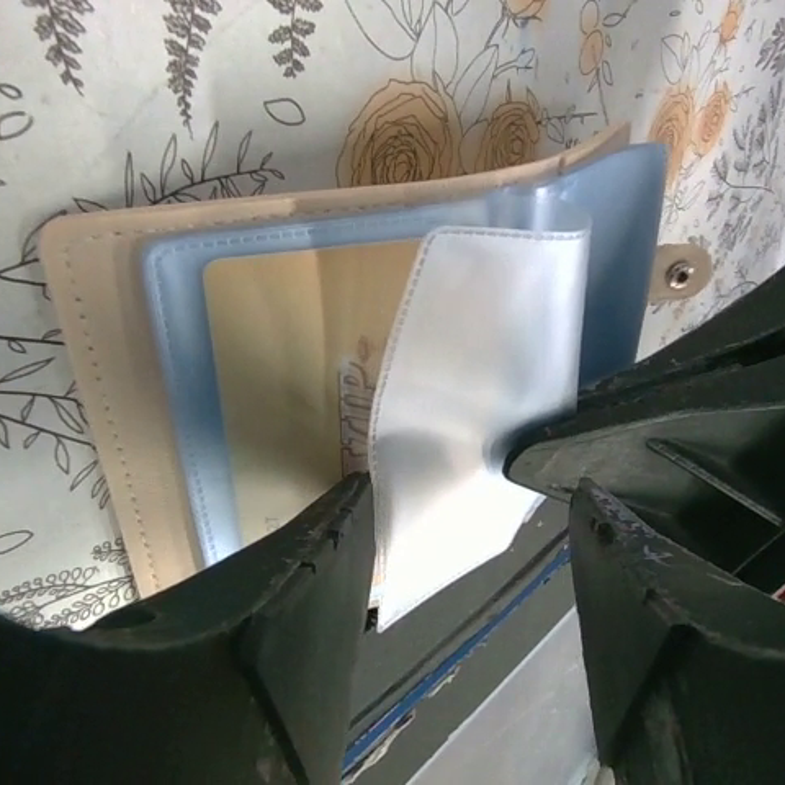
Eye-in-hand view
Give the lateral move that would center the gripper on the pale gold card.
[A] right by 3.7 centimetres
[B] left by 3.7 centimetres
[B]
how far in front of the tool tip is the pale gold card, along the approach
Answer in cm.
1.2 centimetres.
